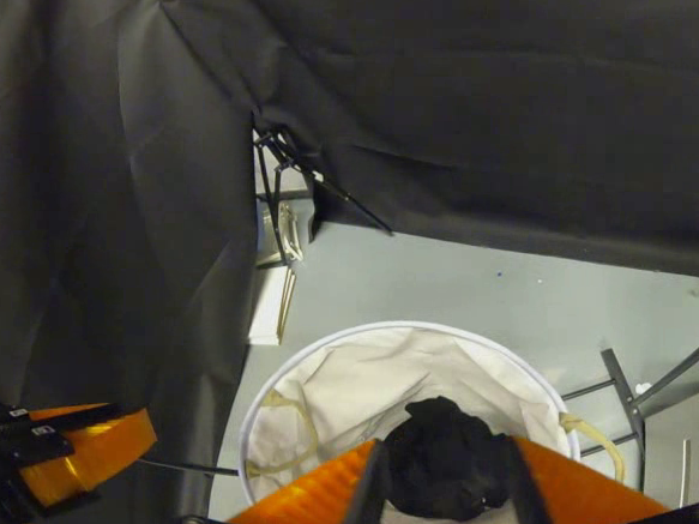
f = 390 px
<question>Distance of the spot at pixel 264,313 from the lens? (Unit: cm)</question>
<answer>~112.9 cm</answer>
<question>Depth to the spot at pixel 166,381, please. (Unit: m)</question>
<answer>~0.942 m</answer>
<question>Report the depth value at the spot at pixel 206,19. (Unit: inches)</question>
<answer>~26.6 in</answer>
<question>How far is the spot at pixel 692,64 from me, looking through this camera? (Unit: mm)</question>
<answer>~346 mm</answer>
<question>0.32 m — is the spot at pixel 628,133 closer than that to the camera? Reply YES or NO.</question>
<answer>NO</answer>
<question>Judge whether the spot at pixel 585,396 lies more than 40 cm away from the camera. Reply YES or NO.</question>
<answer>YES</answer>
